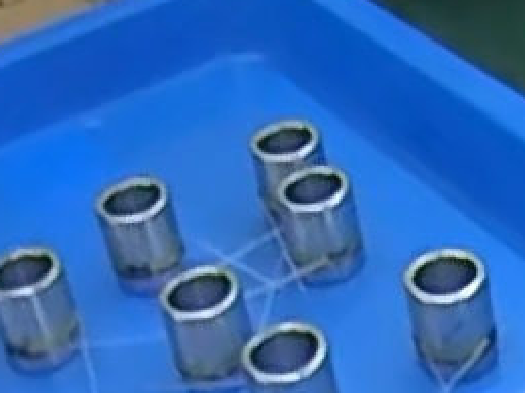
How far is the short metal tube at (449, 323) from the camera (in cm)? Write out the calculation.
Edges: (440, 249), (463, 378)
Real span ~ 3.7 cm
Apparent span = sqrt((463 - 440)**2 + (378 - 249)**2) = 131 px
Focal length ~ 1460 px
Depth = focal length * real span / apparent span = 1460 * 3.7 / 131 = 41.2 cm
